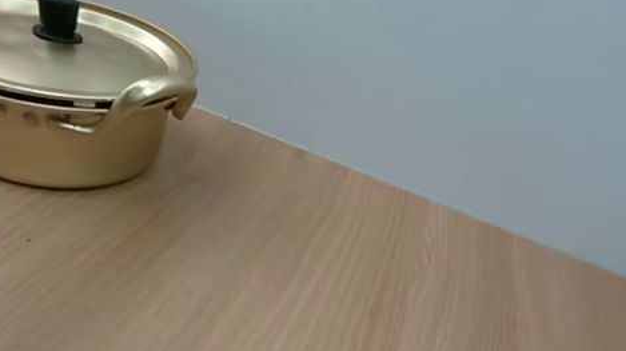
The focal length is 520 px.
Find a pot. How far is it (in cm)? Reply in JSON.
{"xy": [52, 127], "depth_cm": 28.6}
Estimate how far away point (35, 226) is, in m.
0.299
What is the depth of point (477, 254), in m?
0.437
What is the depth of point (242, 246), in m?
0.346
